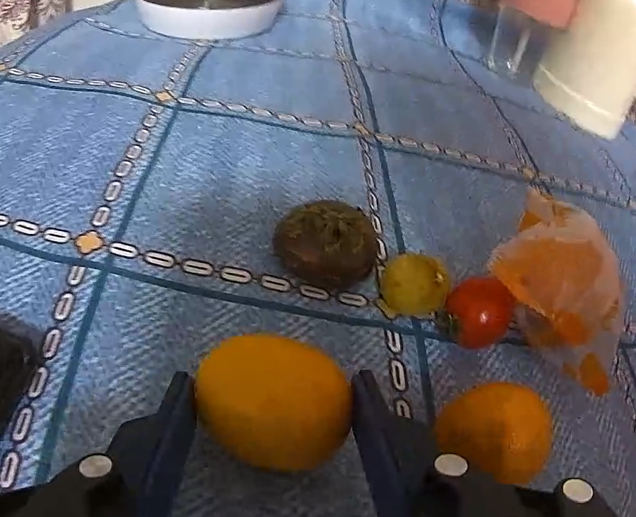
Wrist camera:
What's the z-distance of the point at x=590, y=63 from the camera?
(A) 378 mm
(B) 208 mm
(A) 378 mm
For my depth test, please say which of the point at x=234, y=386 and the point at x=112, y=161 is the farther object.
(A) the point at x=112, y=161
(B) the point at x=234, y=386
(A) the point at x=112, y=161
Estimate how far from the lens the point at x=167, y=147 is.
(A) 119 mm
(B) 216 mm
(B) 216 mm
How far does the point at x=234, y=386 sit from the point at x=453, y=379?
(A) 222 mm
(B) 143 mm
(C) 346 mm
(D) 92 mm
(D) 92 mm
Please report the distance between the lens and the point at x=453, y=379.
(A) 157 mm
(B) 102 mm
(A) 157 mm
I want to know how far the point at x=385, y=322 is from the camera.
(A) 49 mm
(B) 91 mm
(C) 170 mm
(D) 317 mm
(C) 170 mm
